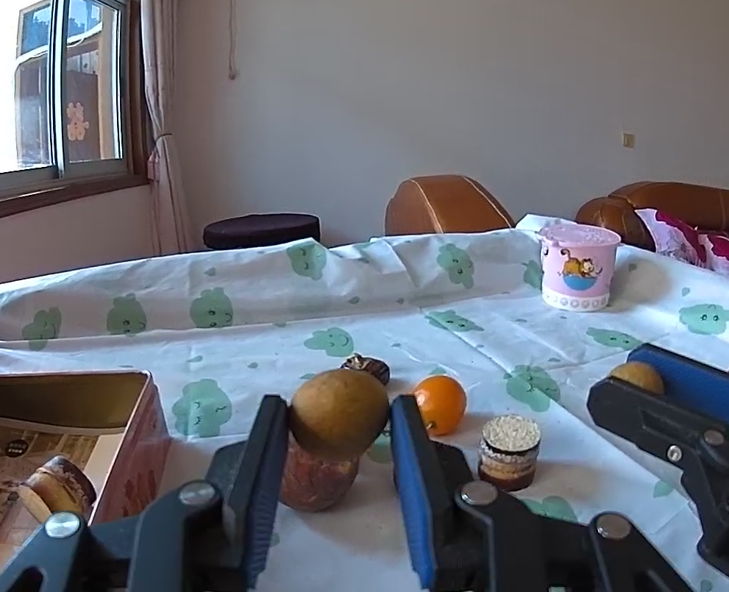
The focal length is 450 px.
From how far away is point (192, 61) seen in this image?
2.291 m

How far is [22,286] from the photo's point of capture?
1.313 ft

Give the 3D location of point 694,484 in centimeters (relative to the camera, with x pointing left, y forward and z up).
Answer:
(-9.3, 9.2, -5.2)

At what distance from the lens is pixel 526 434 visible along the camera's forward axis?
8.64 inches

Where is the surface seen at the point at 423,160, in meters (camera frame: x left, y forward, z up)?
(-0.349, 2.534, 0.788)

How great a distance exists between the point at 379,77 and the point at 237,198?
1.101 meters

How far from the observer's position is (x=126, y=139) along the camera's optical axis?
2027 mm

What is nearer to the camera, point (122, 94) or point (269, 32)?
point (122, 94)

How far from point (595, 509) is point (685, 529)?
54 millimetres

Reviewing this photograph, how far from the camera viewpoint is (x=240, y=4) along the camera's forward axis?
2.209 m

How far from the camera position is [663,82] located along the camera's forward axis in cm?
234.7

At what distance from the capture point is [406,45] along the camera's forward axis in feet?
7.621

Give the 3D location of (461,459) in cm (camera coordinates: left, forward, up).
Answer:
(-2.2, 9.6, -3.7)

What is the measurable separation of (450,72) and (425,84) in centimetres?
17.4

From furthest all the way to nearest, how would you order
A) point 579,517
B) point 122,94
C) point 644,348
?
point 122,94
point 579,517
point 644,348

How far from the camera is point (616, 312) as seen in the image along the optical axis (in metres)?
0.462

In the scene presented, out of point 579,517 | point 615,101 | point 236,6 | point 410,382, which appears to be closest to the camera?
point 579,517

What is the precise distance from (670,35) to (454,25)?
1.668m

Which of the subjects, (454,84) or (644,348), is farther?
(454,84)

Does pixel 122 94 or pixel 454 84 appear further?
pixel 454 84

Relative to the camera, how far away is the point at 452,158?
99.66 inches

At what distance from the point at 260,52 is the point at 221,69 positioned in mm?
253

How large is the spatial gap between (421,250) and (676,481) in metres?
0.395
